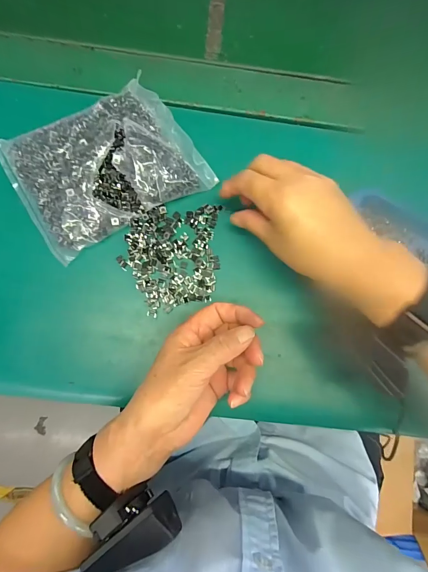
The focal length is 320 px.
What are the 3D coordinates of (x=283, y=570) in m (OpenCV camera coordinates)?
(0.045, 0.183, 0.206)

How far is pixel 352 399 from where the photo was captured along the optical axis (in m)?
0.338

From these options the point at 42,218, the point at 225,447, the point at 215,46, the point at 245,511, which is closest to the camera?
the point at 245,511

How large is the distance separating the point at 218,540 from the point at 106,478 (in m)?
0.091

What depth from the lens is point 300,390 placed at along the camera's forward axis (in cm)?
35.6

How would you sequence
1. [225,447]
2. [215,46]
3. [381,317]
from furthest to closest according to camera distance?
[225,447] → [215,46] → [381,317]

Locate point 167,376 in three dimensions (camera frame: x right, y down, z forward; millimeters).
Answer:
(-34, 66, 235)

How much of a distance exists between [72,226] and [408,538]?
3.400 feet

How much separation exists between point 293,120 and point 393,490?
94.3cm

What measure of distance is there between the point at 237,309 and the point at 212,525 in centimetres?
16.2

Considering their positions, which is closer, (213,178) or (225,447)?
(213,178)

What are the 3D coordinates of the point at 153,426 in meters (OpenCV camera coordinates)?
(-0.044, 0.101, 0.232)

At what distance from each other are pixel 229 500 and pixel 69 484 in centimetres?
13.0

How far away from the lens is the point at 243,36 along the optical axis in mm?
363

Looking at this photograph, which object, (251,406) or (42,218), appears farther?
(251,406)

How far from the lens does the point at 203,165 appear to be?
32.7cm

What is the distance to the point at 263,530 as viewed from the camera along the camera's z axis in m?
0.239

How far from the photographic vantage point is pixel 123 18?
438mm

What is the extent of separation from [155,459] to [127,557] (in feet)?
0.231

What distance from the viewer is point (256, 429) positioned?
1.367ft

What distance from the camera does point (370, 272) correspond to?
228 millimetres

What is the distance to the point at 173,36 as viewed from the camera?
1.486ft
